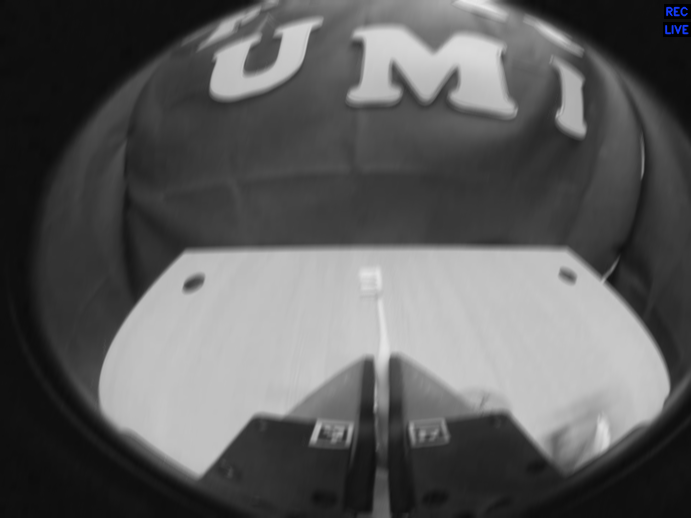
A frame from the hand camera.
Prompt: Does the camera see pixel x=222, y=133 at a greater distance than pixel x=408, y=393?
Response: Yes.

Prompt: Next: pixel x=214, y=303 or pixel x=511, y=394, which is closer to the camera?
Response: pixel x=511, y=394

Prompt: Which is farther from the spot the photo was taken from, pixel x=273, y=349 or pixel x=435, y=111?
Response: pixel x=435, y=111

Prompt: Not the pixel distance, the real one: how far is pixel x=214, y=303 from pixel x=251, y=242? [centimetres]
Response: 29

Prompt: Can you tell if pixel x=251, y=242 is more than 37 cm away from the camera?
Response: Yes.

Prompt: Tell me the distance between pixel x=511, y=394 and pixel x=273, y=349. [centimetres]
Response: 34

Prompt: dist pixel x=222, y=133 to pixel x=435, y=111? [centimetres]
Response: 54

